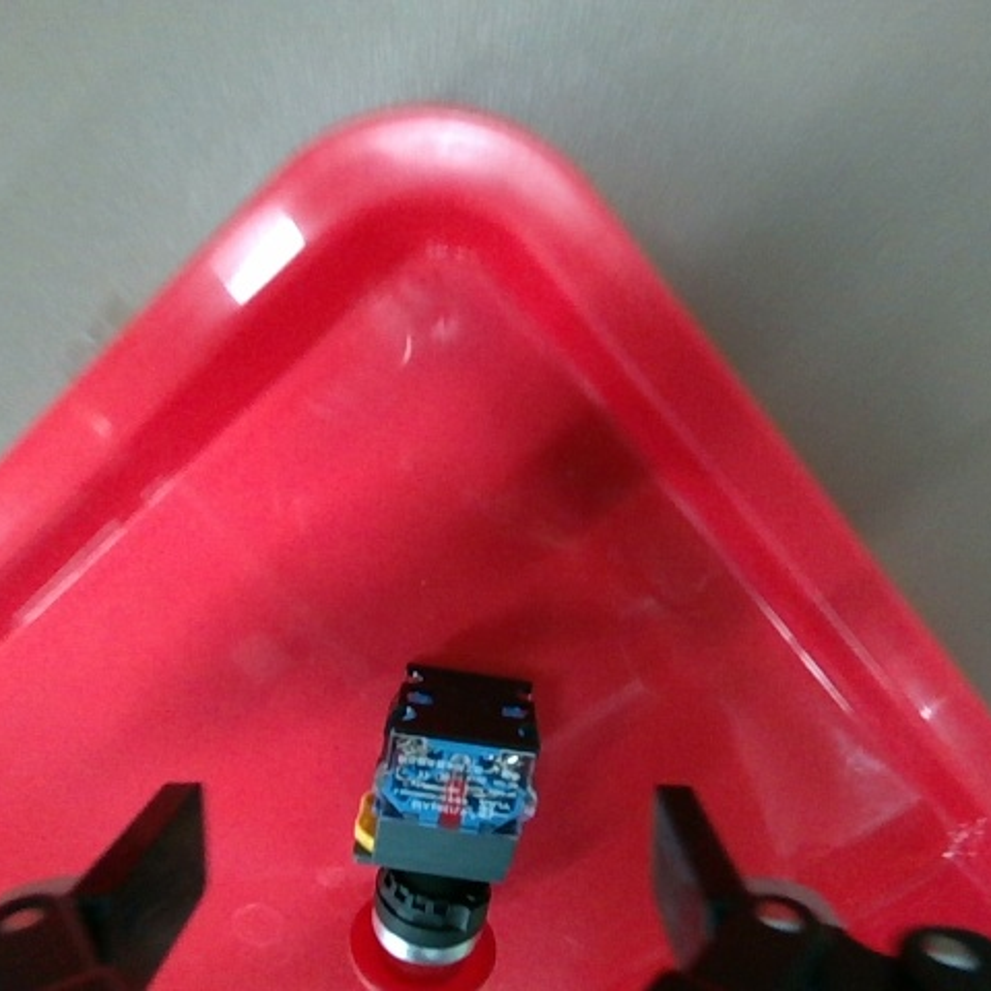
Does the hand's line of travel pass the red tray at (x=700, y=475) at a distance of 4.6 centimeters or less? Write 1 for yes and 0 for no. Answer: 0
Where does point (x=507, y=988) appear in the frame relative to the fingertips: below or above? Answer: Below.
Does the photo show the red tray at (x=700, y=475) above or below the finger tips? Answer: Above.
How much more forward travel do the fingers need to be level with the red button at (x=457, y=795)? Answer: Approx. 1.2 centimeters.
